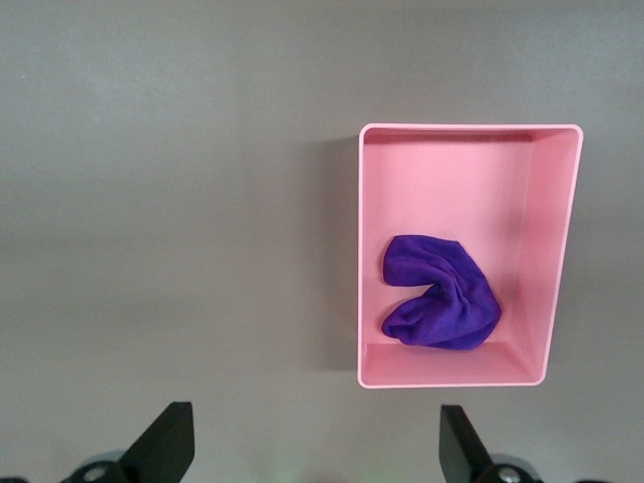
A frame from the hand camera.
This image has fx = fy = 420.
gripper tip distance to the cloth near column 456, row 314: 0.41 m
